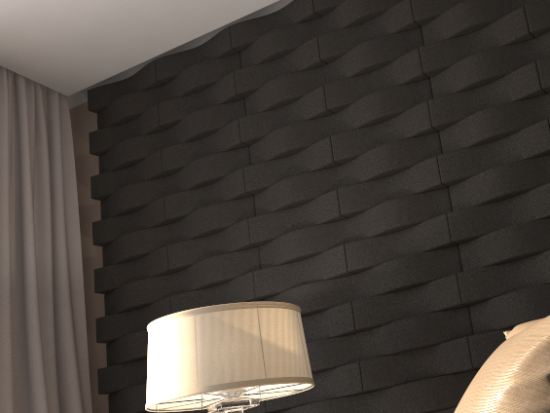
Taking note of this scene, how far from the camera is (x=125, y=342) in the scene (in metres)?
3.51

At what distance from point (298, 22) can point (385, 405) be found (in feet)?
4.78

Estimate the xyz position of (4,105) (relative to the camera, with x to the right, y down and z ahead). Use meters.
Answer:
(-1.04, -0.40, 3.65)

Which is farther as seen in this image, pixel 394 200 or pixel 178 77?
pixel 178 77

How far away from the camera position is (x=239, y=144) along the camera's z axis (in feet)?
11.0

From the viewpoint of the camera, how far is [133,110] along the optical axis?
373 centimetres

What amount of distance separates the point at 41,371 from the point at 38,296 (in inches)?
11.3

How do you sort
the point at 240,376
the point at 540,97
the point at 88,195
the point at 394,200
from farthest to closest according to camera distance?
the point at 88,195 > the point at 394,200 > the point at 540,97 > the point at 240,376

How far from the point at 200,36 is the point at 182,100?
12.1 inches

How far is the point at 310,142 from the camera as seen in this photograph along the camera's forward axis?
3135mm

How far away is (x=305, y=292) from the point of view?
3004 mm

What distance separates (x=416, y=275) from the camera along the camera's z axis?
9.01ft

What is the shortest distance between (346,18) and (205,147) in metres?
0.78

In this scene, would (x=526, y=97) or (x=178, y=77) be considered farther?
(x=178, y=77)

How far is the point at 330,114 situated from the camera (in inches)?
123

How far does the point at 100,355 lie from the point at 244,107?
1176 millimetres

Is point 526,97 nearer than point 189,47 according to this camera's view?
Yes

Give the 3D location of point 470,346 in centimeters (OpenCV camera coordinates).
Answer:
(59, 43, 258)

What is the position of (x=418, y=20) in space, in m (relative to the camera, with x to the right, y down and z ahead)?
(0.49, -0.64, 2.92)

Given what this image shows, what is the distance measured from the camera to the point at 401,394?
8.89ft

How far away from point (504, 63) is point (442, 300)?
0.79m

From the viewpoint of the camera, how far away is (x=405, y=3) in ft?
9.71

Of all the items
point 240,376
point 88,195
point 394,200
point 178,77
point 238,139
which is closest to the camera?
point 240,376
